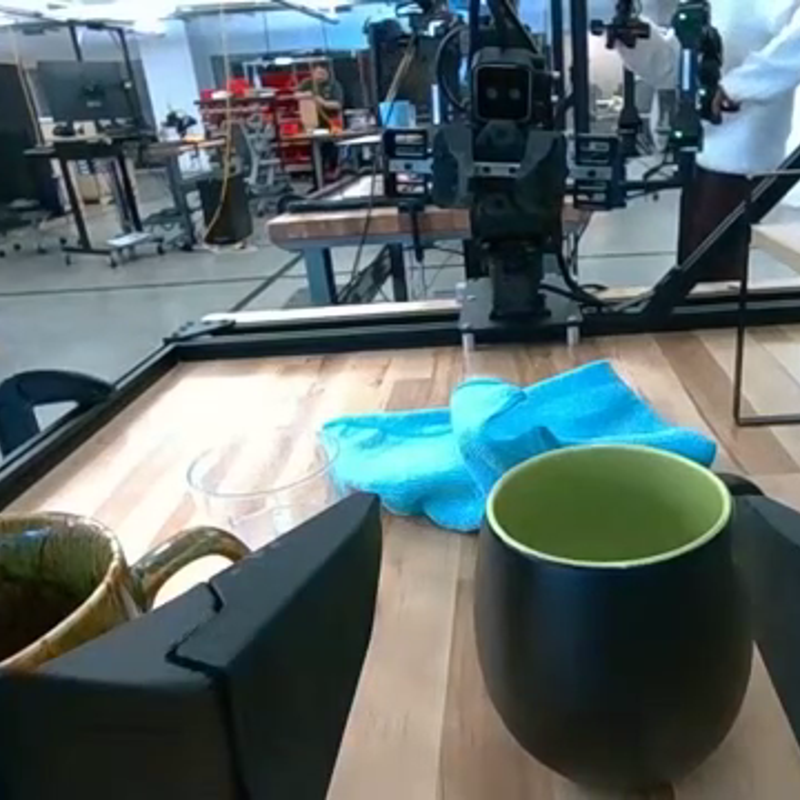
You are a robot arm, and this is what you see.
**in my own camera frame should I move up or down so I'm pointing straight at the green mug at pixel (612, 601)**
down

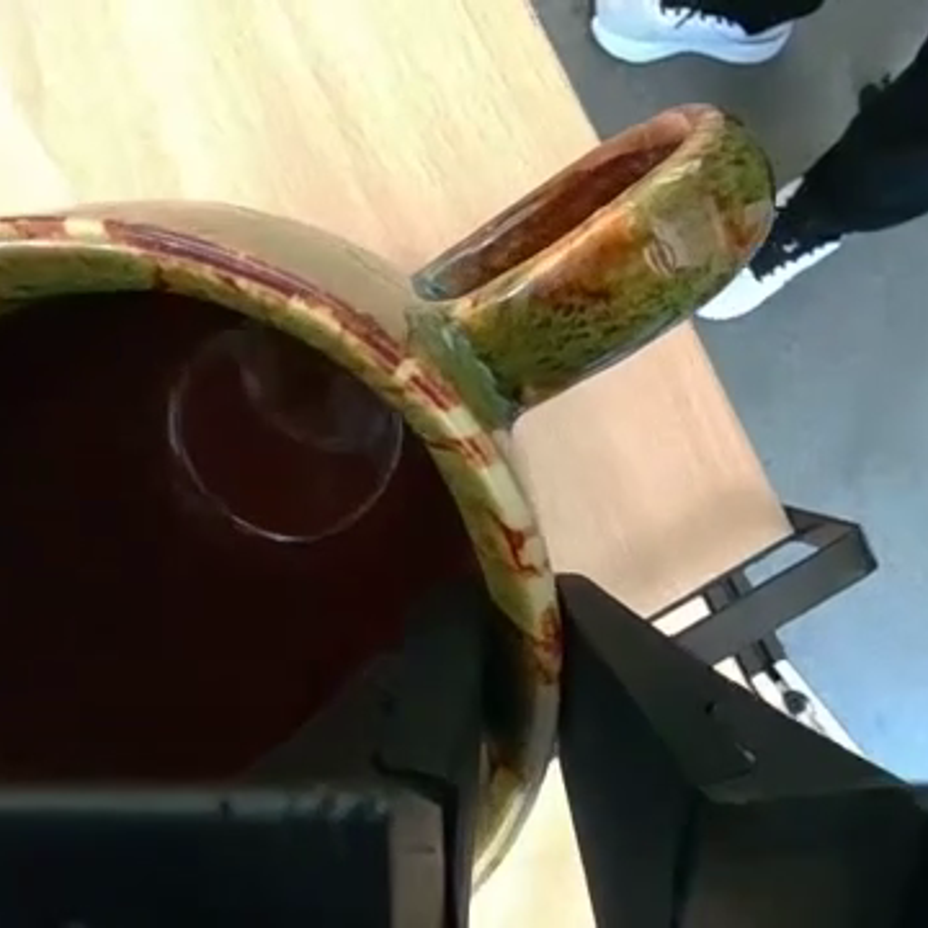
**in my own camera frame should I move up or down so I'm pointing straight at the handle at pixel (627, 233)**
up

